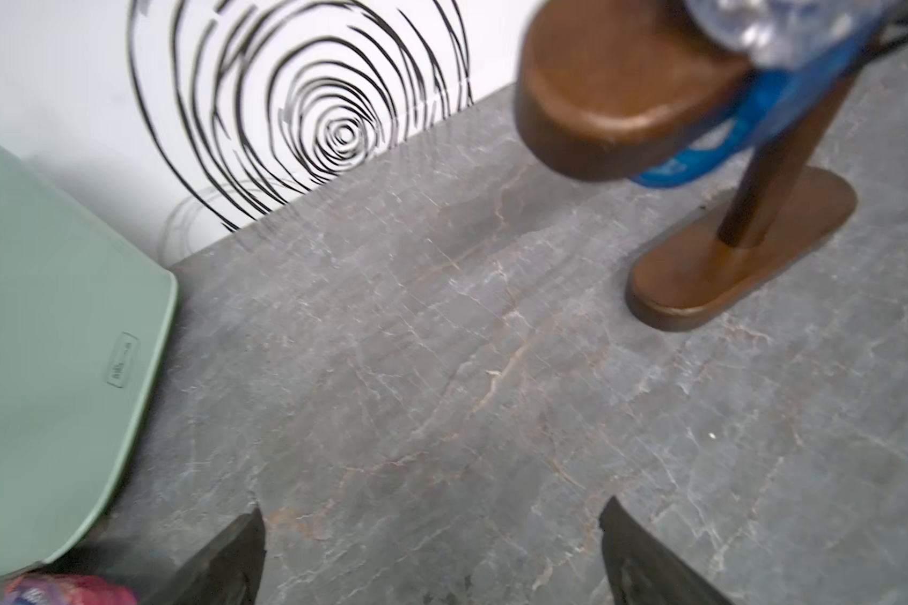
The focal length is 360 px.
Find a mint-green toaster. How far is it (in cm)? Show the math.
Position in the image: (29, 345)
Endpoints: (47, 181), (47, 563)
Span in pixels = 563 - 181 = 382 px
Actual span ≈ 23.4 cm
Distance from the camera = focal length × actual span / span in pixels = 360 × 23.4 / 382 = 22.1 cm
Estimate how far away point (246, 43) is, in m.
0.309
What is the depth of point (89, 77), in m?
0.290
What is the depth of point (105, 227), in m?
0.288
